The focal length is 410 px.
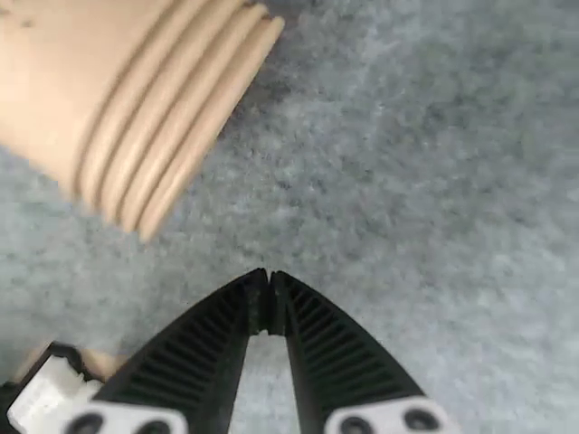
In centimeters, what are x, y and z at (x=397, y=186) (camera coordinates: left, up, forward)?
(-4.5, 1.0, 16.5)

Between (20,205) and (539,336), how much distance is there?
25.3 centimetres

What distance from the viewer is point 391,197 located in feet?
0.55

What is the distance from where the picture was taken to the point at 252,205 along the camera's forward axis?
17.6 cm

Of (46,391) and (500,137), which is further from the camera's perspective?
(46,391)

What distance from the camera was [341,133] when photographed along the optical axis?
0.512ft

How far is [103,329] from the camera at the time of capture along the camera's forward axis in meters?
0.23

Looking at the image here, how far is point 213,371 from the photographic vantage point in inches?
3.59

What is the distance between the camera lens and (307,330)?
104mm

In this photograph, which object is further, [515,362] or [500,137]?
[515,362]

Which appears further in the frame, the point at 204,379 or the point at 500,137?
the point at 500,137

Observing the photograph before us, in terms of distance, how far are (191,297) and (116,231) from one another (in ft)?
0.16

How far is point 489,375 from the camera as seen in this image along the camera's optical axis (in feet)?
0.70

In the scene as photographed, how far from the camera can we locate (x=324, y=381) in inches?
3.44

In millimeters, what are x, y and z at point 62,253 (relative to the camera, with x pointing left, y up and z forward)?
(110, -21, 204)

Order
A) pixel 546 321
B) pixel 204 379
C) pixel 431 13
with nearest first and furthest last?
1. pixel 204 379
2. pixel 431 13
3. pixel 546 321

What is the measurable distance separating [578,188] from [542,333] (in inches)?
3.05

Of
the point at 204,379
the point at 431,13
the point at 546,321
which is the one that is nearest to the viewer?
the point at 204,379

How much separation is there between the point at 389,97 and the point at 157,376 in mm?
117

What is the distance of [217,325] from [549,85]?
0.442 feet

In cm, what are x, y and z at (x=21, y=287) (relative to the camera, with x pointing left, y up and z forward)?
(14.1, -4.1, 22.0)

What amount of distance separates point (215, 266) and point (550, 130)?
0.484ft

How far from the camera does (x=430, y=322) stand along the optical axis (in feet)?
0.65
